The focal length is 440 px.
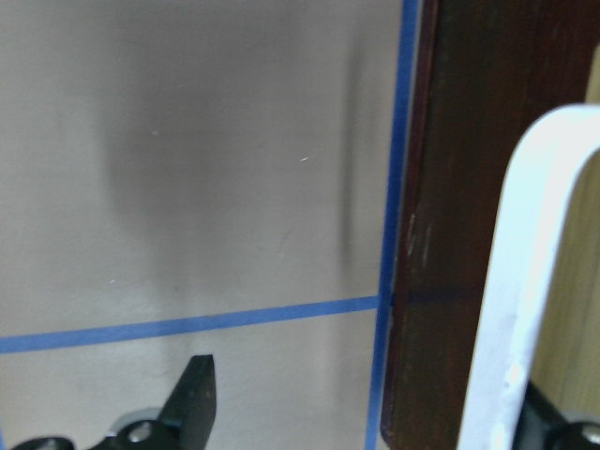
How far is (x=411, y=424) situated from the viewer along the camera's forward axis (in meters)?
0.29

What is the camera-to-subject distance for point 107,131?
218mm

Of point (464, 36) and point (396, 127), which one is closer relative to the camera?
point (464, 36)

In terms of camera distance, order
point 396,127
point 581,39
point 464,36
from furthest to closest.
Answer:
point 396,127 → point 464,36 → point 581,39

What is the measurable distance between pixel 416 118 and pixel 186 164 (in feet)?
0.44

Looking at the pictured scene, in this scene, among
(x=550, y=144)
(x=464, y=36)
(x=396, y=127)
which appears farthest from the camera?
(x=396, y=127)

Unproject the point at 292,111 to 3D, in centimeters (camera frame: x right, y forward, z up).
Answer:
(-0.9, 24.3, 6.2)

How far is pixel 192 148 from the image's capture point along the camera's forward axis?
234mm

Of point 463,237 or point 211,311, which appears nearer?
point 463,237

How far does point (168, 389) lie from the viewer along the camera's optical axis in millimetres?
274

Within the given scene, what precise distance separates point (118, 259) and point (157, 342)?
2.27 inches

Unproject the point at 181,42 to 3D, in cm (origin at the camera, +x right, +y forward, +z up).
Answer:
(-6.2, 21.6, 8.9)

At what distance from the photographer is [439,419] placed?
26.0 cm

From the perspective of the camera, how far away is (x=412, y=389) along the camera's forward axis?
285mm

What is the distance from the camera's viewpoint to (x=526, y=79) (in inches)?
7.21

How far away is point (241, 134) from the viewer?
9.40 inches

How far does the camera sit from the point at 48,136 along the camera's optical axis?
21.1cm

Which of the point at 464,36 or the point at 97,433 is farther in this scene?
the point at 97,433

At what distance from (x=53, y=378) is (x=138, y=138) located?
0.15 metres

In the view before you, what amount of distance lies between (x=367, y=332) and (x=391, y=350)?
0.072 ft

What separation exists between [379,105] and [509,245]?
156 millimetres

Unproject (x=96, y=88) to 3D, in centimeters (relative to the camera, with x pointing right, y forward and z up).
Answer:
(-10.2, 21.1, 6.5)

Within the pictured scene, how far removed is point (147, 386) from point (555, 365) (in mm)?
224
